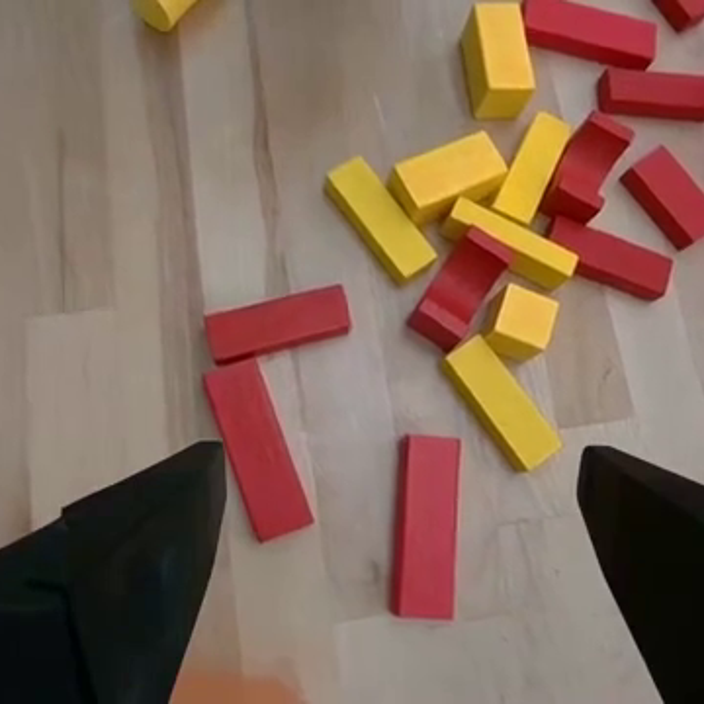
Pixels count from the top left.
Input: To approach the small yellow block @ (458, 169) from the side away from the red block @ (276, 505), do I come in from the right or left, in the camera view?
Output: Right
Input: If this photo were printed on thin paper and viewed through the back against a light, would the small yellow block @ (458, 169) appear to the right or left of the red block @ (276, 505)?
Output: Left
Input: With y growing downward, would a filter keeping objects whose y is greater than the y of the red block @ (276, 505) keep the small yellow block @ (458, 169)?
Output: No
